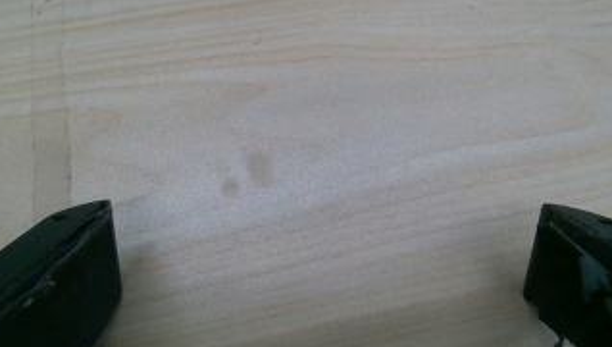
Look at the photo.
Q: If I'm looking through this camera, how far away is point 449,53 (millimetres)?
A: Around 124mm
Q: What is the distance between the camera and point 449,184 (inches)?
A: Around 4.2in
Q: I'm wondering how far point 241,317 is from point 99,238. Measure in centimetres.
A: Around 3.6cm
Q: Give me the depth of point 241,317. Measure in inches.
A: Around 3.6in
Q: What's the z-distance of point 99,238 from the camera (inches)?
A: Around 2.9in
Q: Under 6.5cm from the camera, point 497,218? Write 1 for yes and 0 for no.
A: 0
